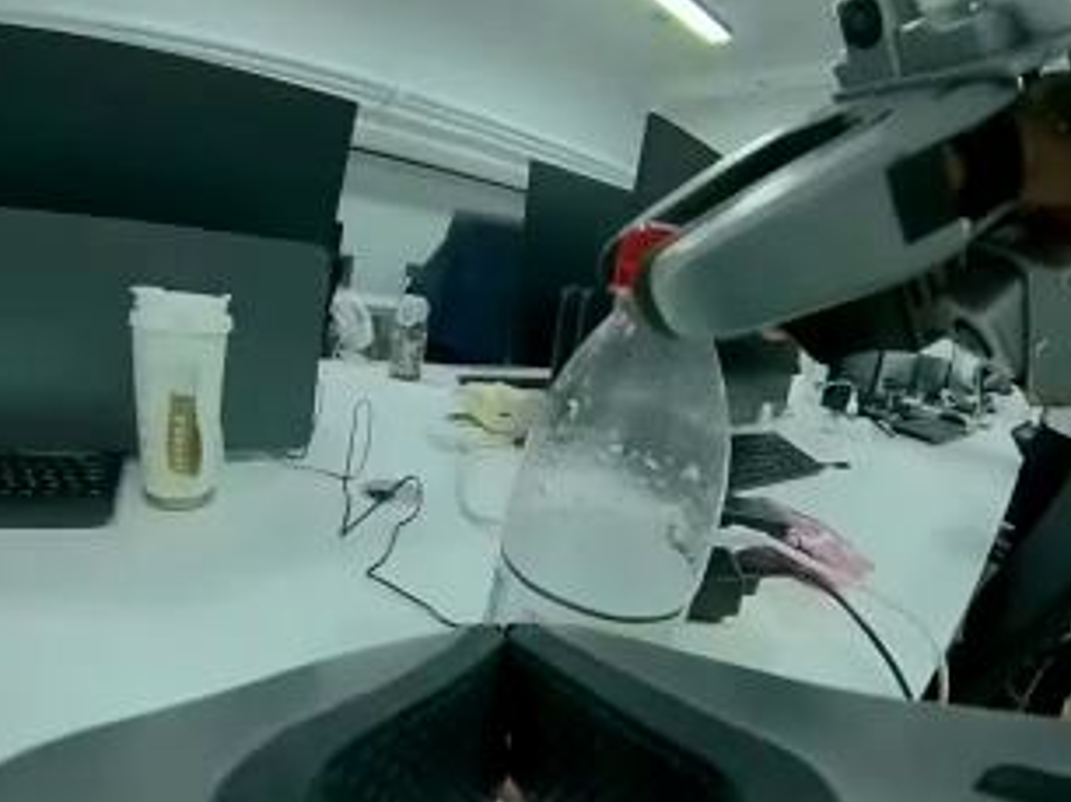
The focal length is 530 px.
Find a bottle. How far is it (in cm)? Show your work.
Position in the image: (621, 481)
Endpoints: (540, 413), (727, 460)
Size in the image = sqrt((727 - 540)**2 + (460 - 413)**2) = 193 px
Physical size ~ 5.7 cm
Depth = focal length * physical size / size in the image = 530 * 5.7 / 193 = 15.7 cm
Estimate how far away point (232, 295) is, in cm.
51.6
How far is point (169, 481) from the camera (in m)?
0.418
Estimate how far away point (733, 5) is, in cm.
305.0
